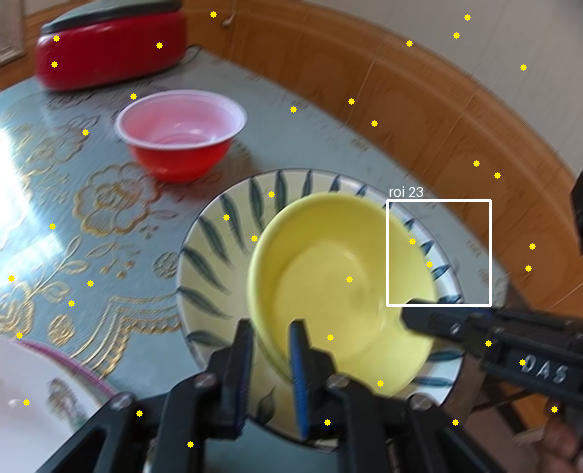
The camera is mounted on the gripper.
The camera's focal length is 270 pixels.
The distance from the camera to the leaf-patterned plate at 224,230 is 0.161m.
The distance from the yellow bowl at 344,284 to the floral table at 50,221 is 0.249m.
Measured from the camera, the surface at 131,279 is 0.168m away.
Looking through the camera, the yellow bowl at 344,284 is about 0.179m away.
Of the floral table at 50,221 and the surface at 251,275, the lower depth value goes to the surface at 251,275.
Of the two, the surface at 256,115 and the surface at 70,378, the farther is the surface at 256,115.
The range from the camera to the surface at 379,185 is 0.331m.
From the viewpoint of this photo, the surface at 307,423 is 0.064m away.
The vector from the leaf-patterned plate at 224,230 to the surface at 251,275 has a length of 0.050m.
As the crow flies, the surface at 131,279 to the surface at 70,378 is 0.099m.
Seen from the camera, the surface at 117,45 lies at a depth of 0.293m.
